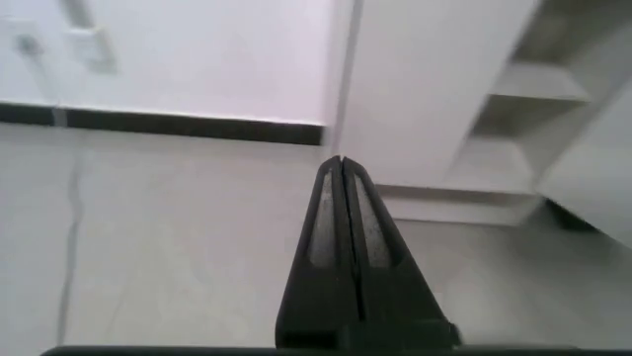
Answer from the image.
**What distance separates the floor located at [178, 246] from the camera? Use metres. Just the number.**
0.601

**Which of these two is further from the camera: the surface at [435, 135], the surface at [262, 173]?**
surface at [262, 173]

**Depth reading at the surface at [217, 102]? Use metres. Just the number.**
0.705

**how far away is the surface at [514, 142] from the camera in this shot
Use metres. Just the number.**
0.654

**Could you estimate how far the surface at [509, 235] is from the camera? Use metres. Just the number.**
0.677

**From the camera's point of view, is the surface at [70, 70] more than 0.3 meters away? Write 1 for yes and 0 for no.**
1

